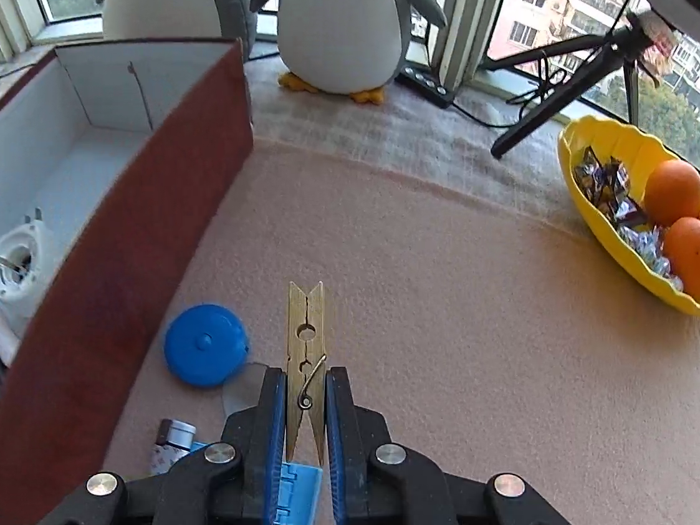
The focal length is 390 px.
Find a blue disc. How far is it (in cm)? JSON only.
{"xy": [204, 340], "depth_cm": 21.7}
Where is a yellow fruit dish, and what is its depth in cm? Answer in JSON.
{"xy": [619, 140], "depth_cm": 28.7}
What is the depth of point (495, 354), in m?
0.23
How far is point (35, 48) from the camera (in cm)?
46.0
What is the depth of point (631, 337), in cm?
22.8
